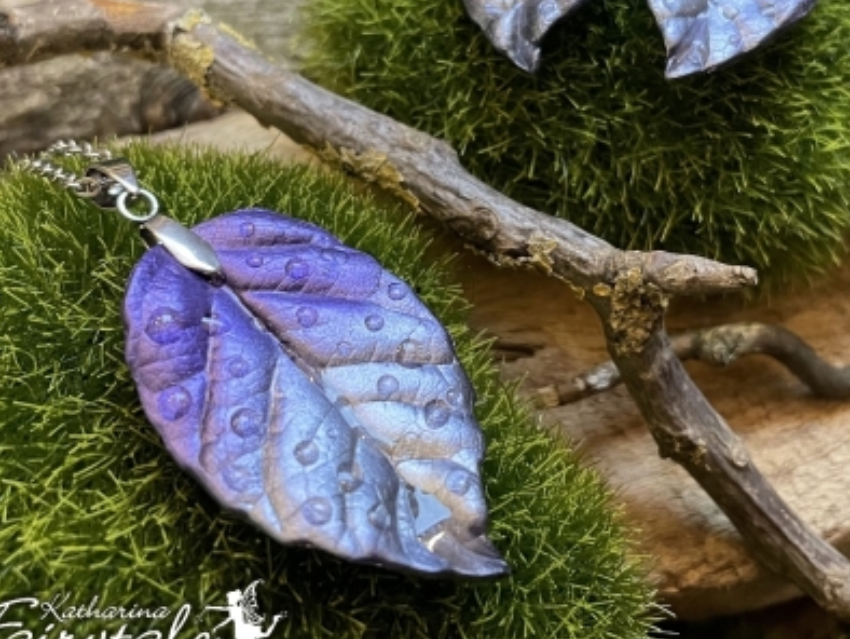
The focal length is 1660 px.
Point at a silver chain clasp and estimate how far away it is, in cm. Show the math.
Position in the image: (124, 199)
Edges: (48, 147), (221, 266)
Apparent span = √((221 - 48)² + (266 - 147)²) = 210 px
Actual span ≈ 2.2 cm
Distance from the camera = focal length · actual span / apparent span = 1660 · 2.2 / 210 = 17.4 cm
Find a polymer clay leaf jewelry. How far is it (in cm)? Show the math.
Position in the image: (296, 381)
Edges: (50, 147), (495, 575)
Apparent span = √((495 - 50)² + (575 - 147)²) = 617 px
Actual span ≈ 6.0 cm
Distance from the camera = focal length · actual span / apparent span = 1660 · 6.0 / 617 = 16.1 cm
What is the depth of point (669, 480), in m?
0.211
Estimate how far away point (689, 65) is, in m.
0.196
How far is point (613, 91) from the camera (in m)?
0.207
